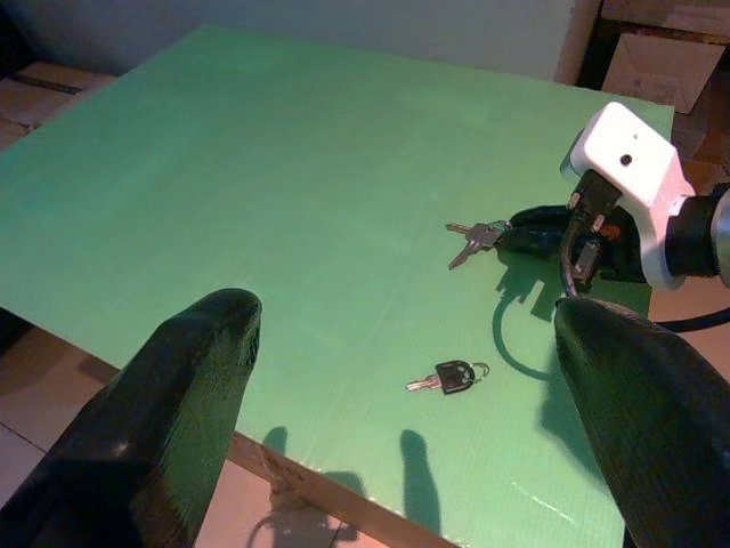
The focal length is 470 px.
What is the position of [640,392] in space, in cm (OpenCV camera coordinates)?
(4.3, 1.8, 7.1)

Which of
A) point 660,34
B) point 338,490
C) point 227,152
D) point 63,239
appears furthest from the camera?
point 660,34

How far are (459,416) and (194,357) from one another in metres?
0.240

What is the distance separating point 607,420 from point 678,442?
17mm

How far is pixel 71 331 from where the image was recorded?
0.331 metres

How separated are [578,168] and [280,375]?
21.5 cm

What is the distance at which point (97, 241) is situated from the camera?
1.262 ft

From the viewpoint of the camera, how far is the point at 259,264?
36.3 cm

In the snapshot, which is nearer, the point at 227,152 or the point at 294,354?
the point at 294,354

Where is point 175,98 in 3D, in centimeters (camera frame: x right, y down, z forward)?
(-21.6, -20.2, 52.0)

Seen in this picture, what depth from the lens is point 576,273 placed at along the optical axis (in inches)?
10.46

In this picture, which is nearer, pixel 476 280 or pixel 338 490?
pixel 338 490

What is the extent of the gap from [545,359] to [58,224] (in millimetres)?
410

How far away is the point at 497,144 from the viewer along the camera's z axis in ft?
1.456

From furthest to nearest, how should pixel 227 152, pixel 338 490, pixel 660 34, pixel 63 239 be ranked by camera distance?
pixel 660 34 → pixel 227 152 → pixel 63 239 → pixel 338 490

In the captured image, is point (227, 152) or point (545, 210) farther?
point (227, 152)

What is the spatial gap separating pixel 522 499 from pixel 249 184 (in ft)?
1.084

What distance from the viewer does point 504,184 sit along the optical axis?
0.406 meters

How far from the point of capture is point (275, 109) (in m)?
0.498

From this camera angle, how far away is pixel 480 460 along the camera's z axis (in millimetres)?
267

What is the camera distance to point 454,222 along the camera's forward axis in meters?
0.380

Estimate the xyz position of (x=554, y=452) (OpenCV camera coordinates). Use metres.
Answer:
(0.110, 0.102, 0.267)

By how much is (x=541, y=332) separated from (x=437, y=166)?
18.8 centimetres
